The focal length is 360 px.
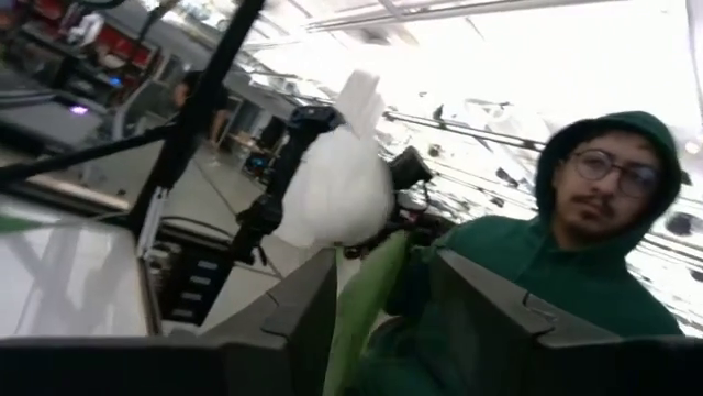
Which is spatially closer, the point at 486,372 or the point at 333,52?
the point at 486,372

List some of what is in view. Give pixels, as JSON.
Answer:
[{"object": "white tulip", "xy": [330, 198]}]

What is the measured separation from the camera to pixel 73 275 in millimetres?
494

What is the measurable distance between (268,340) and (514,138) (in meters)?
4.261

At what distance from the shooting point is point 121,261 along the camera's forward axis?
59.6 centimetres

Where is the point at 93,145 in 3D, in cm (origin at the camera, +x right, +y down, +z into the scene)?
(-48.8, -10.4, 65.9)

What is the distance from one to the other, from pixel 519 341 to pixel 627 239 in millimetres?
647

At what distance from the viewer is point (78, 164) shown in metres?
0.654

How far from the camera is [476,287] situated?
0.077 m

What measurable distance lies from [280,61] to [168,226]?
449.6cm

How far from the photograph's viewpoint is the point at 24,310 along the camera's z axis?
15.46 inches

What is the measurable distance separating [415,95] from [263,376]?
466.9 cm

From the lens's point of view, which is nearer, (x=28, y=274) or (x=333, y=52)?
(x=28, y=274)

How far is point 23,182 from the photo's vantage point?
634mm

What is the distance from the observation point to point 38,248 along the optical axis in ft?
1.678

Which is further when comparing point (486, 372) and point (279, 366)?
point (486, 372)

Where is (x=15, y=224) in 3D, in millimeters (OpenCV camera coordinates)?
(-512, 36, 533)

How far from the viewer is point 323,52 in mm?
4724
